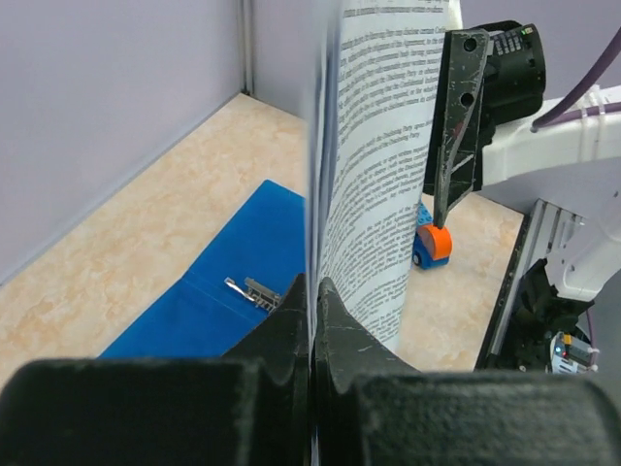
**Question:** Does the surface at x=56, y=87 sit beyond the 1 m mark from the camera?
**Answer:** Nope.

**Question:** how far behind the surface at x=553, y=145, depth-wise, is the surface at x=617, y=181 (m)?
**Answer:** The range offset of the surface at x=617, y=181 beyond the surface at x=553, y=145 is 0.401 m.

**Question:** Estimate the camera's range to the surface at x=94, y=314. [m]
**Answer:** The z-distance from the camera to the surface at x=94, y=314 is 0.650 m.

